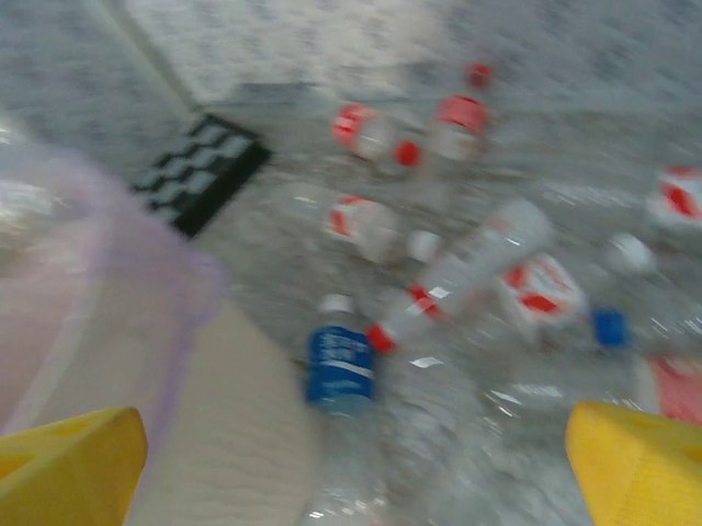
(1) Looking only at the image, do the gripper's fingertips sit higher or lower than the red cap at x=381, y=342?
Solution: lower
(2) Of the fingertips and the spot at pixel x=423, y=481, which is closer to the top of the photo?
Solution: the fingertips
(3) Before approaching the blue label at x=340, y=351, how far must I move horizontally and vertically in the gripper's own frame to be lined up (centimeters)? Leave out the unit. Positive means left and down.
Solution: +1.1, +17.2
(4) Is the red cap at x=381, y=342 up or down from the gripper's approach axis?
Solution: down
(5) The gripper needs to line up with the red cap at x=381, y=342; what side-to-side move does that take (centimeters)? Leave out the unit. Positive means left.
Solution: -2.9
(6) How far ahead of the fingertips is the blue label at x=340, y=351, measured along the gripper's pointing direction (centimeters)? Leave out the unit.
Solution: 25.7
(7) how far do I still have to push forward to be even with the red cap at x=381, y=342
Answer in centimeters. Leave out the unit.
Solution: 28.3
